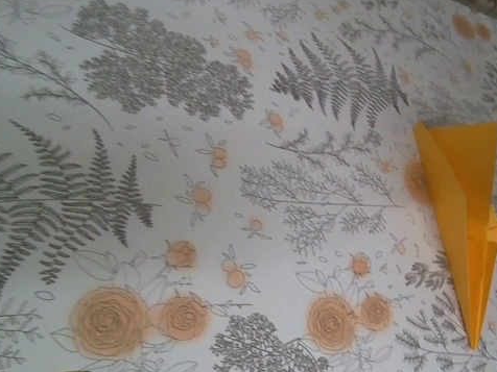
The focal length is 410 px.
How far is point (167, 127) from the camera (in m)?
0.280
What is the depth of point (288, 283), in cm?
28.8
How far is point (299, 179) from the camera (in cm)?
31.9
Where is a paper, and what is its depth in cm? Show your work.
Position in the image: (457, 153)
Edges: (456, 126), (462, 311)
Apparent size = sqrt((462 - 456)^2 + (311 - 126)^2) = 185 px
Actual size: about 17.7 cm
Depth = focal length * actual size / apparent size = 410 * 17.7 / 185 = 39.2 cm
